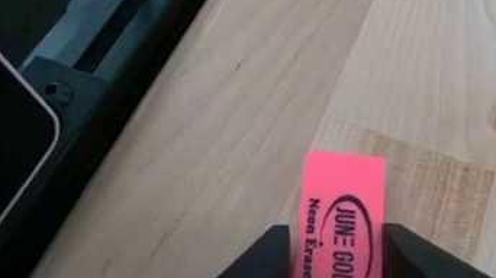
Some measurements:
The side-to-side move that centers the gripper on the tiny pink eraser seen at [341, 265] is 1 mm left.
